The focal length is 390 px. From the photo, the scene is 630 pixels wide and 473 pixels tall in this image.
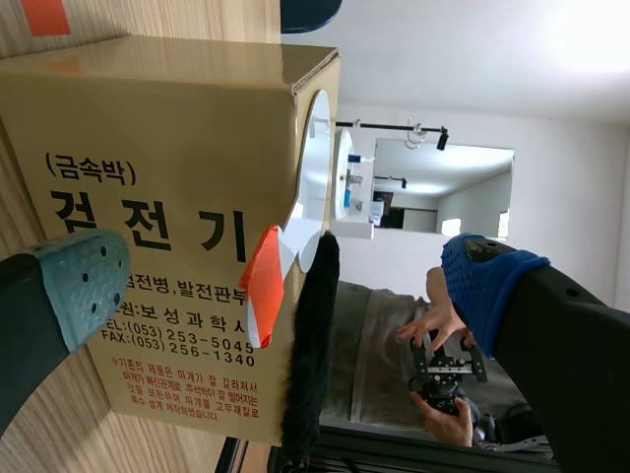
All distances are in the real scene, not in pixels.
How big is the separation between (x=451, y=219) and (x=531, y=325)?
268.1 centimetres

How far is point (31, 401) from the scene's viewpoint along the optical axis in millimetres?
155

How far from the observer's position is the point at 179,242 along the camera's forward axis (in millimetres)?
136

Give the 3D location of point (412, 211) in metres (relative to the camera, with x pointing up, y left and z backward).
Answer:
(0.157, -0.635, -2.660)

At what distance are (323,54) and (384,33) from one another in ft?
5.517

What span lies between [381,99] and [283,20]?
1924 mm

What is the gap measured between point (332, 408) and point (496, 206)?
6.291ft

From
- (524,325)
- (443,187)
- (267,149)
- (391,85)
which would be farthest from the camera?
(443,187)

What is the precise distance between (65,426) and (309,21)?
522mm

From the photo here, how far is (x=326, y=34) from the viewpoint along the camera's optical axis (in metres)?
1.685

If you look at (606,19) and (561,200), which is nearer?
(606,19)

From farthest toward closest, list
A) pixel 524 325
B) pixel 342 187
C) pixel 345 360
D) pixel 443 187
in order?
pixel 443 187 → pixel 342 187 → pixel 345 360 → pixel 524 325

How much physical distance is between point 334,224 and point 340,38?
1009 millimetres

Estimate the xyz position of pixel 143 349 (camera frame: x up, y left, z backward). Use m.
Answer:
(-0.051, 0.079, -0.170)

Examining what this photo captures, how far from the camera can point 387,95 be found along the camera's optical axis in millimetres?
2235

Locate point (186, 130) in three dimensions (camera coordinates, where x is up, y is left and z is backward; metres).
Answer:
(0.031, 0.040, -0.114)

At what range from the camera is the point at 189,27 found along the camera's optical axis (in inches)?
9.86

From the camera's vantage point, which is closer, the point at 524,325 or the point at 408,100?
the point at 524,325

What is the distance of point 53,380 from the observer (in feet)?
0.541

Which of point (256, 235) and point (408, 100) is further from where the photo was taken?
point (408, 100)

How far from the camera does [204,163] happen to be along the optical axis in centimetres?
11.8

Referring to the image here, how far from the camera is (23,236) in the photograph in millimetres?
143

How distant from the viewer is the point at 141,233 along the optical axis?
0.448 ft
